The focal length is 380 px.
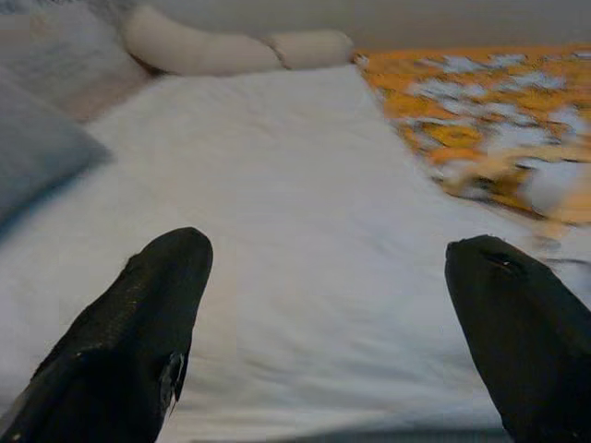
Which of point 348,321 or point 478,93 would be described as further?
point 478,93

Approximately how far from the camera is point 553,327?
0.205 feet

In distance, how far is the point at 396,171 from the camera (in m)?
0.601

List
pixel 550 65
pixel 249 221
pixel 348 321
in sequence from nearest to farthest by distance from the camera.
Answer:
pixel 348 321
pixel 249 221
pixel 550 65

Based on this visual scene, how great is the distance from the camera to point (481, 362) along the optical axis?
83mm

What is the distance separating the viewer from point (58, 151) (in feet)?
1.997

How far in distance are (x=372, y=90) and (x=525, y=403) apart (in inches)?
38.61

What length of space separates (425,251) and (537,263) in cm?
37.5

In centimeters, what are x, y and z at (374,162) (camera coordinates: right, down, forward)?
(12.8, -10.3, 63.3)

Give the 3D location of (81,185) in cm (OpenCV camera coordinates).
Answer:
(-36.0, -6.5, 63.5)

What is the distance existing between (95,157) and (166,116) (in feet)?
0.891

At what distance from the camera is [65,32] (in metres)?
0.936

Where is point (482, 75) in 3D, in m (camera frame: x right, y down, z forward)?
(0.493, -0.399, 1.005)

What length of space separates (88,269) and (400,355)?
36.6 cm

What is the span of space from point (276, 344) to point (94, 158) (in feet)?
1.733

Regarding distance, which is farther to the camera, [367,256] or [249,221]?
[249,221]

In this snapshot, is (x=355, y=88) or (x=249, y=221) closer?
(x=249, y=221)

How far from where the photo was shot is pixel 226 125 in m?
0.851

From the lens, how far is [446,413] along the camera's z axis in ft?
1.061

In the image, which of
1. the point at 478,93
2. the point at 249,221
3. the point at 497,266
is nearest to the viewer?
the point at 497,266

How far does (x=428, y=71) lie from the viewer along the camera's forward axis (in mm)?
1073

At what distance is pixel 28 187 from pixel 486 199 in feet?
2.127

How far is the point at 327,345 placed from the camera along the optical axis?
0.366 metres
